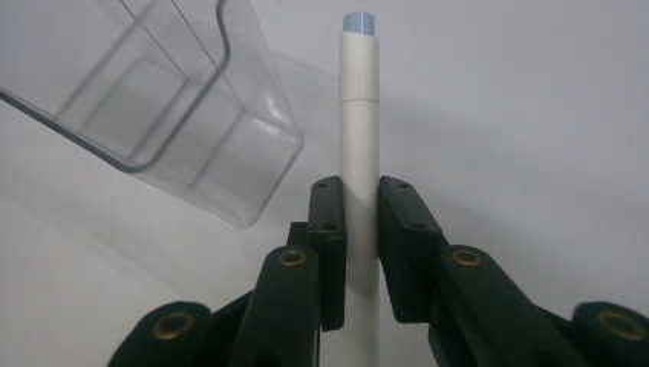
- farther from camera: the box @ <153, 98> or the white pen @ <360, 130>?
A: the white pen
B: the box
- B: the box
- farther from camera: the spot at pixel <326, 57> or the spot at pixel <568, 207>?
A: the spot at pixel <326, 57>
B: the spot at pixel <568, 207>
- A: the spot at pixel <326, 57>
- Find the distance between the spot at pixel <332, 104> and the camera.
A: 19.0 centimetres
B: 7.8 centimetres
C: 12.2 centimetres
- A: 19.0 centimetres
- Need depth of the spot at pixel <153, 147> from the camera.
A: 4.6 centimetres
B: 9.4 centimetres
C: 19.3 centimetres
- C: 19.3 centimetres
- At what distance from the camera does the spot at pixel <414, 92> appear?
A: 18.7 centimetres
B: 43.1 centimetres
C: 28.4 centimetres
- A: 18.7 centimetres
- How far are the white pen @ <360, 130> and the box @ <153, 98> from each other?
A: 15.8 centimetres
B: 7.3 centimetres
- A: 15.8 centimetres
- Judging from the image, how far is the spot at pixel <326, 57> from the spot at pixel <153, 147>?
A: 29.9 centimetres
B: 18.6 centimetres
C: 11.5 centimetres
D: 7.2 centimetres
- C: 11.5 centimetres
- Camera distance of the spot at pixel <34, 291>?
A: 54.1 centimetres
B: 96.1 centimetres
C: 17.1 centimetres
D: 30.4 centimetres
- C: 17.1 centimetres
